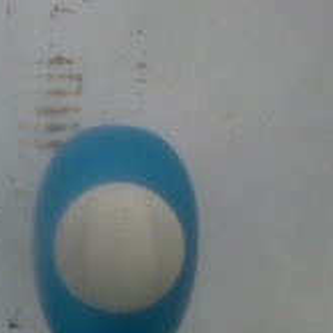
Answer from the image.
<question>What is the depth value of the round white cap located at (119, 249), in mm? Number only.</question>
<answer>100</answer>
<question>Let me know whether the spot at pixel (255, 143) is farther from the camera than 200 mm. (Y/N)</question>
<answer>Y</answer>
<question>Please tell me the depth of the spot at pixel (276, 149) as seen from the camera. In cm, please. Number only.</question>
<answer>31.1</answer>
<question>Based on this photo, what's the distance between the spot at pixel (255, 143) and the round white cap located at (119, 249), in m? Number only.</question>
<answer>0.224</answer>
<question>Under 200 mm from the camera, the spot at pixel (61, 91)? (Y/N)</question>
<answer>N</answer>
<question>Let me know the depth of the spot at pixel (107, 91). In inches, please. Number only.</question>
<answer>11.6</answer>
